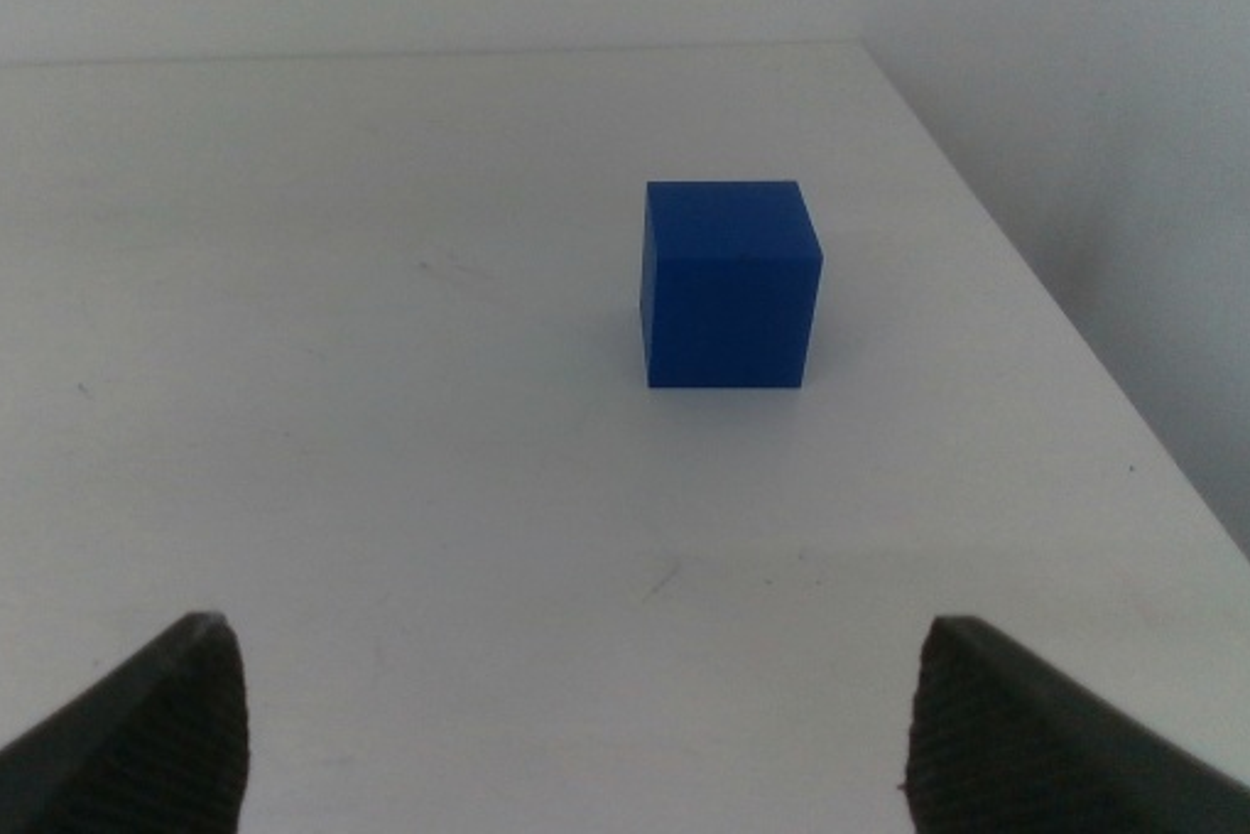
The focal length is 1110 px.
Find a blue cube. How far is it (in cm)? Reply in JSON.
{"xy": [734, 258], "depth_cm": 34.1}
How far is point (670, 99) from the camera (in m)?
0.56
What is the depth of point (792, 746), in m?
0.26
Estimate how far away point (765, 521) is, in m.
0.32
